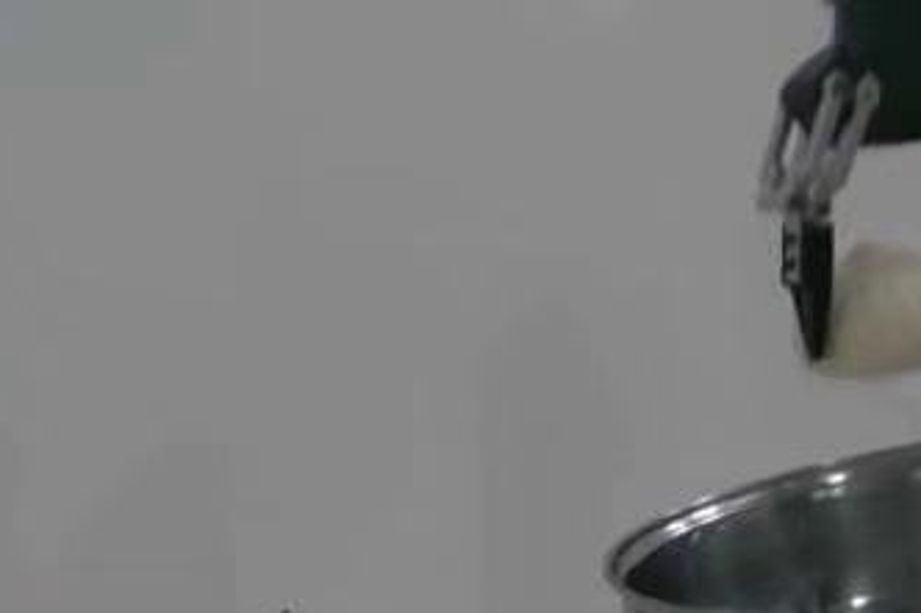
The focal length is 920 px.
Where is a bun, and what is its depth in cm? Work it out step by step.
Location: (900, 309)
Edges: (895, 372), (920, 250)
Size in pixels = √((920 - 895)² + (372 - 250)²) = 125 px
True size ≈ 5.3 cm
Depth = focal length · true size / size in pixels = 920 · 5.3 / 125 = 39.0 cm
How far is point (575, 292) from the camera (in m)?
0.657
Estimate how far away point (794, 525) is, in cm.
43.4
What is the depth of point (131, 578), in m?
0.613
